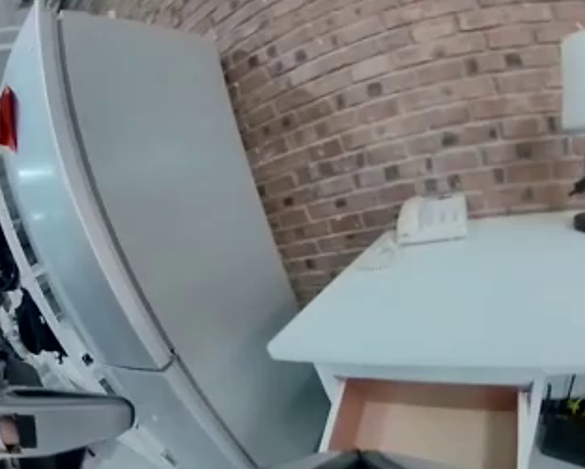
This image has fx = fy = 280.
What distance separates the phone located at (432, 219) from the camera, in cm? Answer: 62.8
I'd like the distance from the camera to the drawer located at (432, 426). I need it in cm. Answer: 35.3
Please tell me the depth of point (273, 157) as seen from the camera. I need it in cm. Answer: 98.3
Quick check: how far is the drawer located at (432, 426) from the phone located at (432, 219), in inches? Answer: 18.4
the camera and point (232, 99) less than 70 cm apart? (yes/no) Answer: no
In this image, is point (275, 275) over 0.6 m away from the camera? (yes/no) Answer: yes
